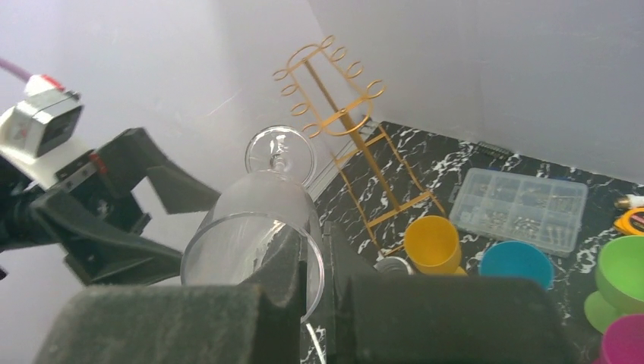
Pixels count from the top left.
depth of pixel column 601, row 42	45.6 cm
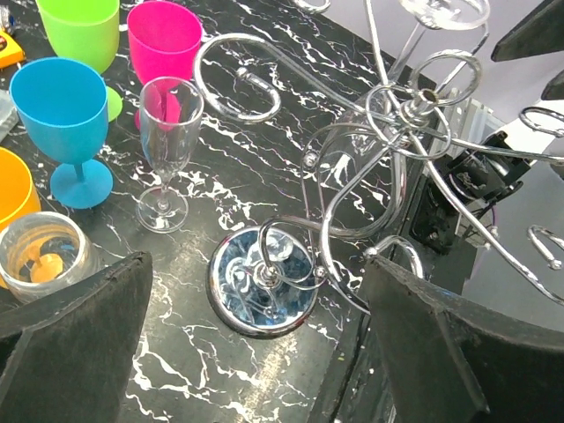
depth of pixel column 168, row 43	47.4 cm
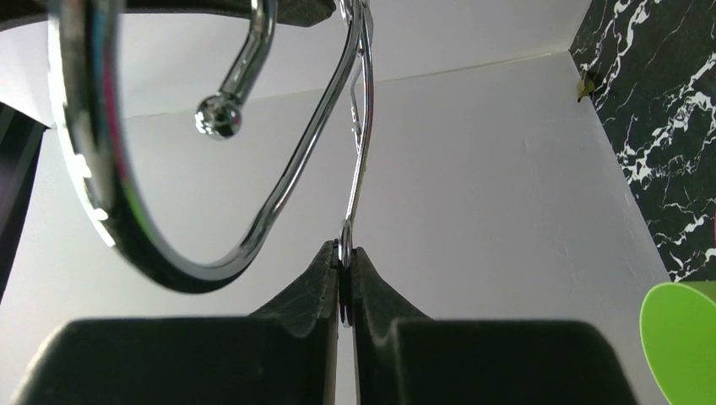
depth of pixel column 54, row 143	69.6 cm
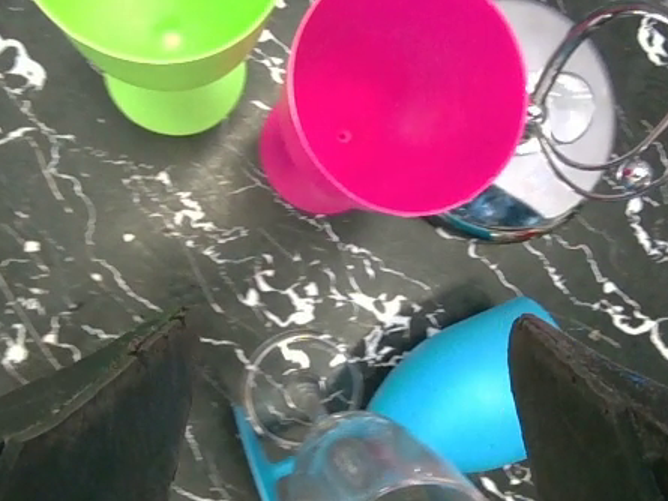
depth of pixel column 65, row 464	8.5 cm
